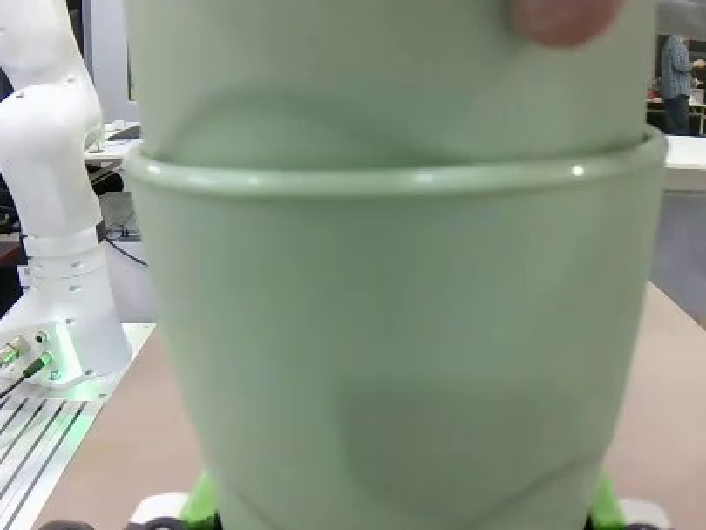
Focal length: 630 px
Which would the camera see as farther away: the spot at x=574, y=311 or the spot at x=135, y=305?
Answer: The spot at x=135, y=305.
Next, the distance between the held mint cup near x=398, y=370 and the spot at x=414, y=485.
Answer: 1.7 cm.
What is the distance between the spot at x=272, y=255 and the spot at x=384, y=351, measured point to point?
Answer: 1.5 cm.
Judging from the image, how far is the spot at x=574, y=311 from the spot at x=135, y=305?
Answer: 248.7 cm.
How far back from the lens is the spot at x=530, y=136?
Answer: 5.8 cm.
What's the as-the-crow-flies distance from the spot at x=530, y=136 to the spot at x=248, y=330?
Answer: 3.6 cm.
the depth at the held mint cup near x=398, y=370?
Answer: 6.5 cm.
i need the depth for the spot at x=414, y=485
Answer: 7.2 cm.
